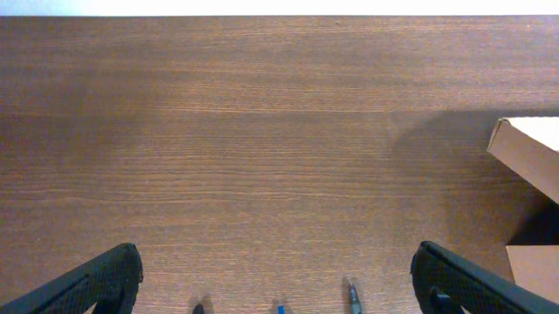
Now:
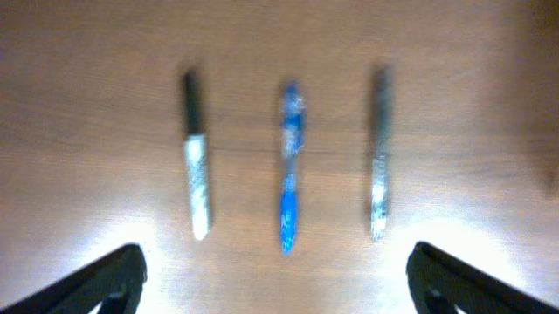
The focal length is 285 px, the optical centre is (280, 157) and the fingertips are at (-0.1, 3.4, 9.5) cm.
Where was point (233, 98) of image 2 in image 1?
out of view
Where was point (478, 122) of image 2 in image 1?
out of view
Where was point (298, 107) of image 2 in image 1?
out of view
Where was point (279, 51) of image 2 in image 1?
[269, 281]
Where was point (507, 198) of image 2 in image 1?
out of view
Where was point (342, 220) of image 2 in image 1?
out of view
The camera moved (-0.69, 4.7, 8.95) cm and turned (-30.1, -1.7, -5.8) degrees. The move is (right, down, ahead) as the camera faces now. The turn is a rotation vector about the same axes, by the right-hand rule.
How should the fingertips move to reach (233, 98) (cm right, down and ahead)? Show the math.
Same point in image 1: out of view, so can't triangulate
Depth: about 22.6 cm
Right of the camera = (x - centre x) * depth / focal length = (233 - 280) * 22.6 / 285 = -3.7 cm
Down from the camera = (y - centre y) * depth / focal length = (98 - 157) * 22.6 / 285 = -4.7 cm
Offset = (right, down, depth) - fingertips = (-3.7, -4.7, 22.6) - (-0.1, 3.4, 9.5) = (-3.6, -8.1, 13.1) cm
Between the fingers? no
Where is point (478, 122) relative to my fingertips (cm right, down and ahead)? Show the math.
Same point in image 1: out of view, so can't triangulate
Depth: about 23.0 cm
Right of the camera: about 16.2 cm
Down from the camera: about -2.9 cm
Offset = (right, down, depth) - fingertips = (16.2, -2.9, 23.0) - (-0.1, 3.4, 9.5) = (16.3, -6.3, 13.5) cm
Between the fingers? no
